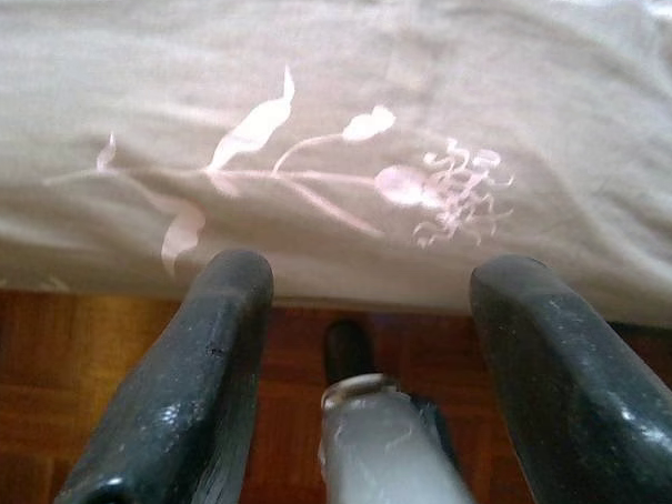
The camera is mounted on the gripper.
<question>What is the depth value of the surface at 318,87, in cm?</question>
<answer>It's roughly 24.9 cm from the lens.</answer>
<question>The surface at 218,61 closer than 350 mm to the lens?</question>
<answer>yep</answer>
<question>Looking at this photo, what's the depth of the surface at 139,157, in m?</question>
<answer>0.253 m or so.</answer>
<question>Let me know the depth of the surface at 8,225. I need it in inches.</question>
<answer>10.6 in from the camera.</answer>
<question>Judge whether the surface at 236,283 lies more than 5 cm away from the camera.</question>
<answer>yep</answer>
